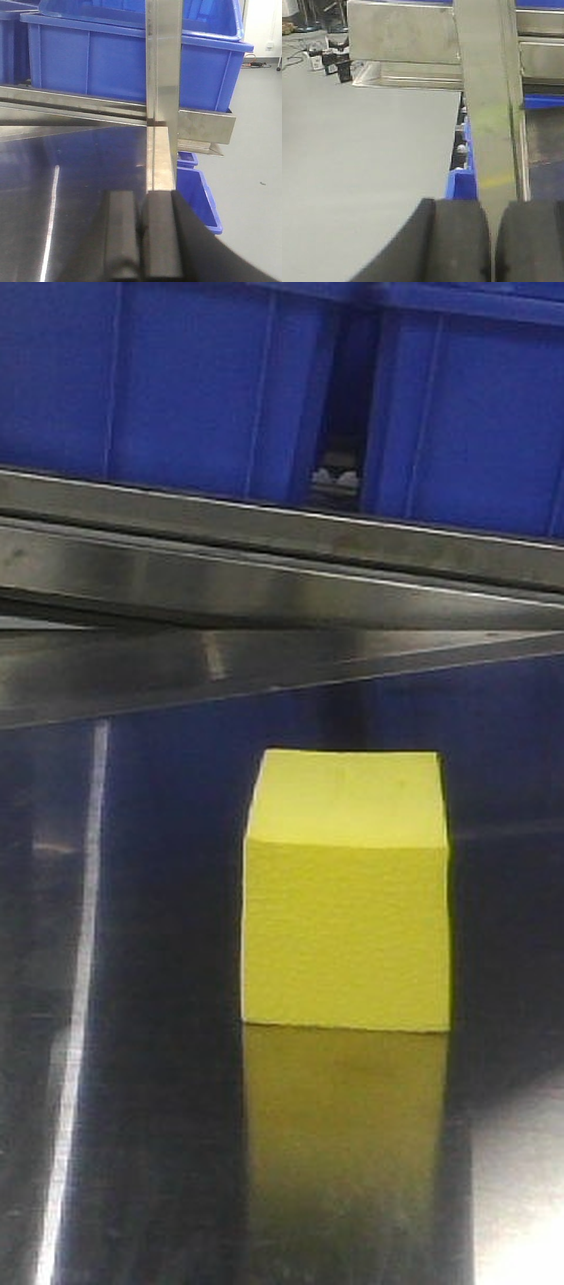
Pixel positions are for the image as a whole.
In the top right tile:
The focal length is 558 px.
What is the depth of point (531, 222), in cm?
10.2
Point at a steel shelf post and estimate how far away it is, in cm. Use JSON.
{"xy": [483, 32], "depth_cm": 58.4}
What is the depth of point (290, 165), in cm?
223.1
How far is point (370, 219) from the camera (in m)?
1.795
